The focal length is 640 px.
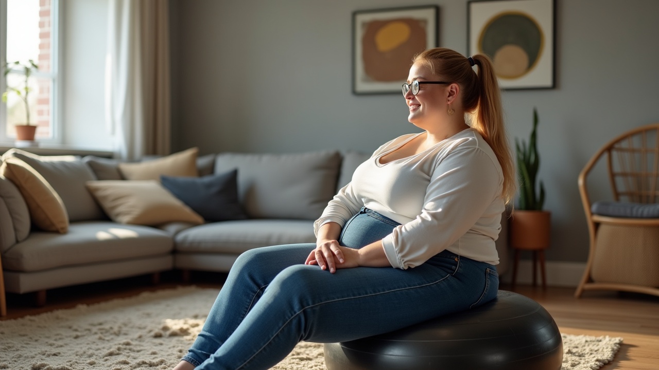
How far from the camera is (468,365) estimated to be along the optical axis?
1624mm

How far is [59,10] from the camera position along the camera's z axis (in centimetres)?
477

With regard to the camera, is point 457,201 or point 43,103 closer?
point 457,201

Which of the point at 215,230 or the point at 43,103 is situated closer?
the point at 215,230

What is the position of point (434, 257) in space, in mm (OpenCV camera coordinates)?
(275, 190, 1676)

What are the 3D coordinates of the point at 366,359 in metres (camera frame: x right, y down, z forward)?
(0.10, 0.46, 1.69)

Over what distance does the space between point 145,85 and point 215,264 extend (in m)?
1.76

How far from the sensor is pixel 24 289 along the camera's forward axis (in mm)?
3020

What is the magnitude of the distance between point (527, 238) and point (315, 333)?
8.92 ft

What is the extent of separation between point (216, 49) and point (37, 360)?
3.33 m

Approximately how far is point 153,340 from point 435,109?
1.50 meters

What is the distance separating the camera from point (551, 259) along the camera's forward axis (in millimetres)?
4180

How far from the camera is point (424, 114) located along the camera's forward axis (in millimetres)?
1816

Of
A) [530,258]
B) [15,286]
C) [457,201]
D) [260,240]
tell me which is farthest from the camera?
[530,258]

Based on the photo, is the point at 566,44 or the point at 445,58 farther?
the point at 566,44

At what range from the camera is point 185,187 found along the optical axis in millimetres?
4160

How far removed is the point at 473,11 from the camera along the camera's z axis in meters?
4.26

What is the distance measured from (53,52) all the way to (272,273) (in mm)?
3789

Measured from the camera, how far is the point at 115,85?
4688 mm

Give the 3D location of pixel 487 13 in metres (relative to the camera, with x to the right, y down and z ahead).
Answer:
(1.04, -1.14, 4.23)

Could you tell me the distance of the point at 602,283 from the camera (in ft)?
12.3

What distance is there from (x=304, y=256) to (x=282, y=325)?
42 centimetres

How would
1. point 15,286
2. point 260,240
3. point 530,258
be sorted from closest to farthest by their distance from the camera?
point 15,286, point 260,240, point 530,258
